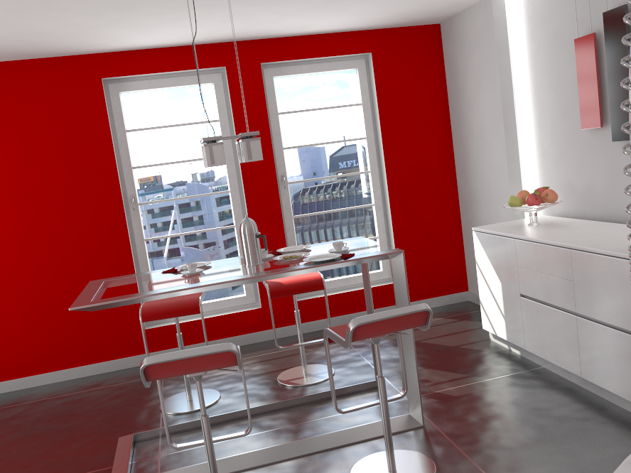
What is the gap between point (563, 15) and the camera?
14.2 feet

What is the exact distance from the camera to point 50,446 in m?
3.96

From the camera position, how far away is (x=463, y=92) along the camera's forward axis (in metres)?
5.48

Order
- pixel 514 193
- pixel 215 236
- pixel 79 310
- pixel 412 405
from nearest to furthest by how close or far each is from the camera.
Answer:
pixel 79 310 < pixel 412 405 < pixel 514 193 < pixel 215 236

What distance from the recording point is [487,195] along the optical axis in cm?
535

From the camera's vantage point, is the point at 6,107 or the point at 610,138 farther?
the point at 6,107

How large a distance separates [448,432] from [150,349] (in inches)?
116

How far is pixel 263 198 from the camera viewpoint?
5507mm

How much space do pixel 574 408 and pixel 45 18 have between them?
386 centimetres

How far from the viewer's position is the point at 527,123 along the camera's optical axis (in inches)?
195

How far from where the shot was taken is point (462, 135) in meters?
5.63

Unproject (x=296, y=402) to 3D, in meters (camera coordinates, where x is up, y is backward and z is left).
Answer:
(-1.06, -4.05, 0.12)

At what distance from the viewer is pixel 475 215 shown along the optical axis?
5.63m

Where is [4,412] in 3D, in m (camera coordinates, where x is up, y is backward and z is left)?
(-1.30, -4.71, 2.29)

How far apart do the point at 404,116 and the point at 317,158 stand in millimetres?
879

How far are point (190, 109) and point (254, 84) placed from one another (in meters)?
0.58

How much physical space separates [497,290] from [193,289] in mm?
2307

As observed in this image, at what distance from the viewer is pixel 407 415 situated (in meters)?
3.55

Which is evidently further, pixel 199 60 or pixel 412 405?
pixel 199 60

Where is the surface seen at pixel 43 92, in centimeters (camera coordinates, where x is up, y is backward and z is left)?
(114, -505, 215)

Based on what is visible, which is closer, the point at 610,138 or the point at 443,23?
the point at 610,138

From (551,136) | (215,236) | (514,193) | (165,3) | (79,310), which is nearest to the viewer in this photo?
(79,310)

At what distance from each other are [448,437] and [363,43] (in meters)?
3.58
